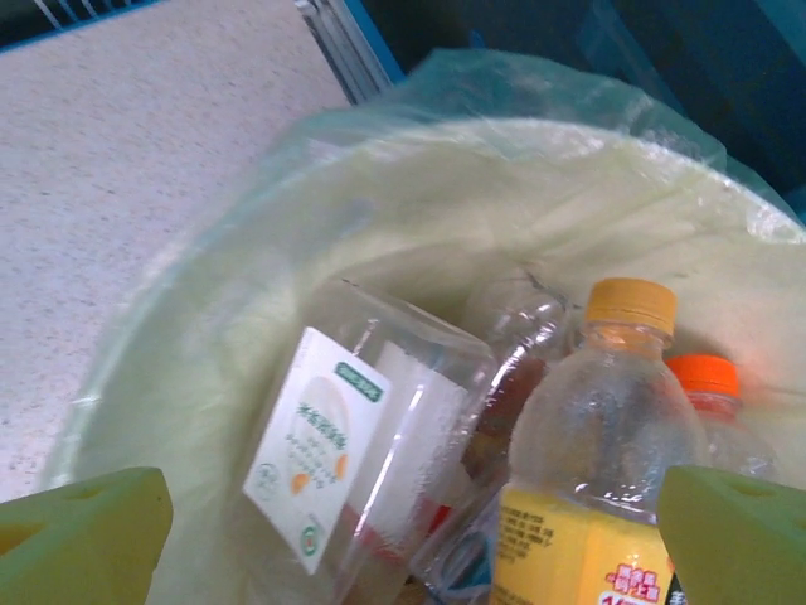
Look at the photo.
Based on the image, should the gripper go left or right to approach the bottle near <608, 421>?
right
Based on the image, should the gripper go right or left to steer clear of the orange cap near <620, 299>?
left
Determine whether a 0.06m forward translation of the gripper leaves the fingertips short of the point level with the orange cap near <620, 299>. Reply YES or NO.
YES
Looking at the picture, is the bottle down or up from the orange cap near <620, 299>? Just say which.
down
